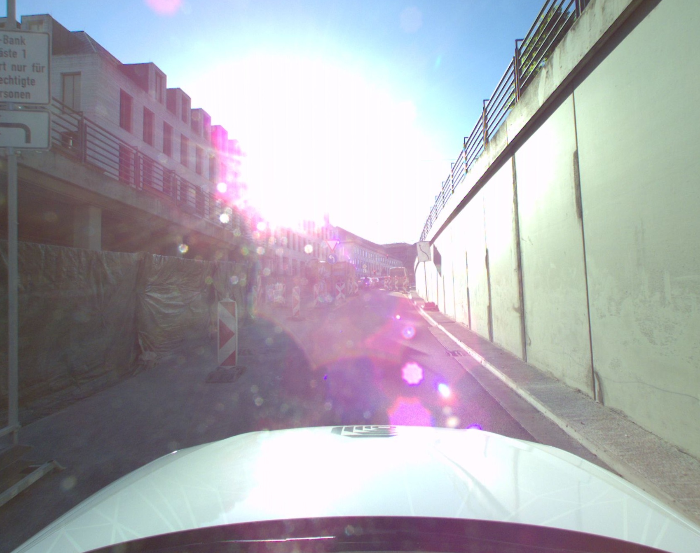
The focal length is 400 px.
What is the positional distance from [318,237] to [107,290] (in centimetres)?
6841

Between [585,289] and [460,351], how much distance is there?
3.70 metres

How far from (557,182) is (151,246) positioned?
51.0 feet

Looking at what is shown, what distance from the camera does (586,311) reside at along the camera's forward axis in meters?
4.49

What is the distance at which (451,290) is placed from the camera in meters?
12.8

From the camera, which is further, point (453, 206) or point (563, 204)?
point (453, 206)

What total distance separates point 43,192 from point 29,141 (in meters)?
6.35

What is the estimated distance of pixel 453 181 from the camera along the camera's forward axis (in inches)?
487

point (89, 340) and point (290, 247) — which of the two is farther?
point (290, 247)

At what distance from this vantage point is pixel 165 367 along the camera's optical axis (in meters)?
7.01

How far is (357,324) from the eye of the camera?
12714 millimetres

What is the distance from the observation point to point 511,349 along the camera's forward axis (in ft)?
23.3

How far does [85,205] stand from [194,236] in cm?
493

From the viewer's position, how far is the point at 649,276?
11.2 ft

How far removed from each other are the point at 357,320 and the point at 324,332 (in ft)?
11.0

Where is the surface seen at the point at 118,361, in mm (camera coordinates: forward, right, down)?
(6411, -3642, 1330)

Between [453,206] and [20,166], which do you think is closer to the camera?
[20,166]

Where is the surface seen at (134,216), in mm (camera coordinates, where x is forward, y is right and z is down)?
(10705, -5672, -1574)

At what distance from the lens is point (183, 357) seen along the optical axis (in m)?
7.81

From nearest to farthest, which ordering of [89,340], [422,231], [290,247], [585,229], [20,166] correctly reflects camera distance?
[585,229] → [89,340] → [20,166] → [422,231] → [290,247]

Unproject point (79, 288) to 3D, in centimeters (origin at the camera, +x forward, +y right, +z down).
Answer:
(545, -361, 16)

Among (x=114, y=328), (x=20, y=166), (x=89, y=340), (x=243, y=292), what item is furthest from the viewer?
(x=243, y=292)

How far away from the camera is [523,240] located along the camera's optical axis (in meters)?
6.34
